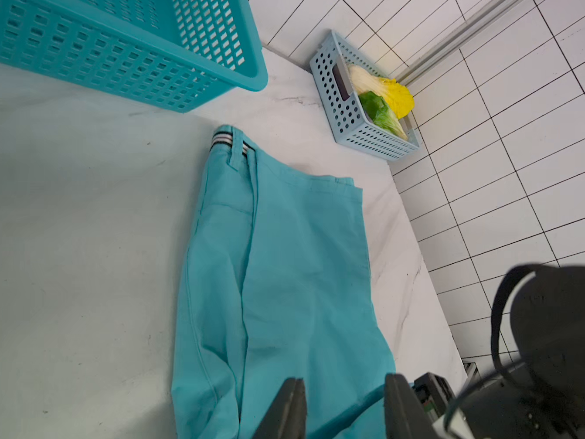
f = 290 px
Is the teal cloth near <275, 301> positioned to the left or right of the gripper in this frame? Looks like left.
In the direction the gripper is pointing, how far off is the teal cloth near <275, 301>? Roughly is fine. Approx. 0.19 metres.
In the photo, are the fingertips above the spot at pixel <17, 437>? Yes.
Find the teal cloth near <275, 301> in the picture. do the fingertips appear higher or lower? The fingertips are lower in the picture.
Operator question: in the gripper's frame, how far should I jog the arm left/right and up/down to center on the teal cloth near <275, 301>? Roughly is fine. Move 0.06 metres left and 0.14 metres down.
